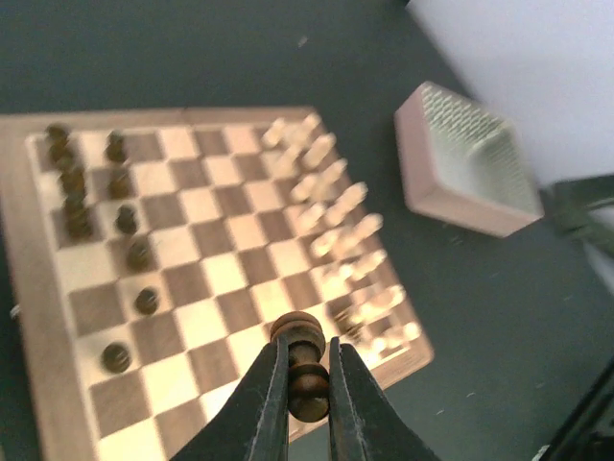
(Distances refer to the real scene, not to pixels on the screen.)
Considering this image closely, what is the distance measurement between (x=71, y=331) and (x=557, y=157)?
0.705 m

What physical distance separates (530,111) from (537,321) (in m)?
0.374

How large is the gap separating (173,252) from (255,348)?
9.4 centimetres

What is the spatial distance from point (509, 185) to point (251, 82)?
0.376 m

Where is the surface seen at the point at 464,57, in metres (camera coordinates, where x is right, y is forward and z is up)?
(0.294, 0.703, 0.331)

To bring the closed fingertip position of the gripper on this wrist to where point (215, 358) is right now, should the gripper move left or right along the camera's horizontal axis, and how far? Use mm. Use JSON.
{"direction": "left", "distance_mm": 65}

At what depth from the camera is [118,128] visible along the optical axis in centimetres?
30.6

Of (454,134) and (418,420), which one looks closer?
(418,420)

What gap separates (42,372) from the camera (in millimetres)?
217

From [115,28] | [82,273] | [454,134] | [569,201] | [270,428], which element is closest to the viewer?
[270,428]

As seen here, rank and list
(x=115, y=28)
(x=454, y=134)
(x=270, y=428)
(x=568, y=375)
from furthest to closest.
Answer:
(x=454, y=134) → (x=568, y=375) → (x=115, y=28) → (x=270, y=428)

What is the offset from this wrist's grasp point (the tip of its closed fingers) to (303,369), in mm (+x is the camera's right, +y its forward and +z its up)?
(-2, -13, 3)

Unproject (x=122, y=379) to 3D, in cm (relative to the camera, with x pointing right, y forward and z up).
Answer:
(-11.6, 23.1, -9.1)

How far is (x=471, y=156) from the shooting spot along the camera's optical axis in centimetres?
55.6

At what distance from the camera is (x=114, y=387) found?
228mm

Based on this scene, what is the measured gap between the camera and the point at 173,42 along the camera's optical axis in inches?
16.04

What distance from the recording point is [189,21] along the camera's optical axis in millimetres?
433

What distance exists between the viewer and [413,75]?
59.5 centimetres

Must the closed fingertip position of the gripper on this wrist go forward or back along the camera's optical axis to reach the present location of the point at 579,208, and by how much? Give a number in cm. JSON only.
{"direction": "forward", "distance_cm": 3.3}

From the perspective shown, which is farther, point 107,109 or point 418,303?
point 418,303

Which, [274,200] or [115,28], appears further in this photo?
[115,28]

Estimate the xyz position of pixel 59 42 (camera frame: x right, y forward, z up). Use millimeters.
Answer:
(-233, 348, 178)

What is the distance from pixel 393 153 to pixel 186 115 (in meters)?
0.262

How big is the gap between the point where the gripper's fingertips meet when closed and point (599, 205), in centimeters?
11.6

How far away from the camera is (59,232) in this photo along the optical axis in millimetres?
253

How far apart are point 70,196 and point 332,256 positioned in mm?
206

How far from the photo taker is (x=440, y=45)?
687mm
